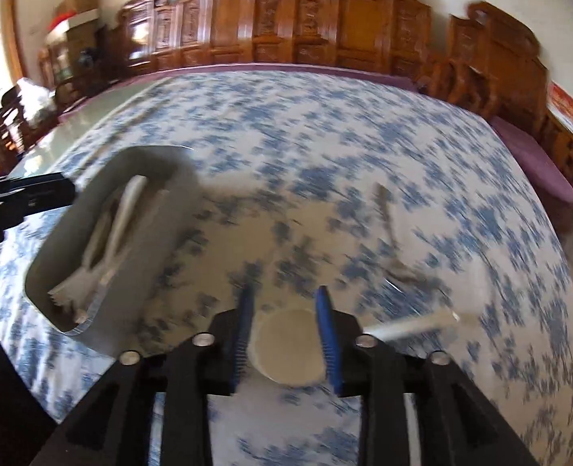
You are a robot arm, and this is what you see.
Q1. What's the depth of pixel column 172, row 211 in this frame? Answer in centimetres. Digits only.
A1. 20.3

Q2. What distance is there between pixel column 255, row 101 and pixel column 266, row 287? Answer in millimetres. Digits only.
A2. 386

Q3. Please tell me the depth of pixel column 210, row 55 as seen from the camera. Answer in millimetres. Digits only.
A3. 1117

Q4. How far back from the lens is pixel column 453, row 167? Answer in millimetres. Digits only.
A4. 309

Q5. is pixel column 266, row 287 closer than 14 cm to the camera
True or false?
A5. False.

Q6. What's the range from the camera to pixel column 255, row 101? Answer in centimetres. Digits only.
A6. 43.4

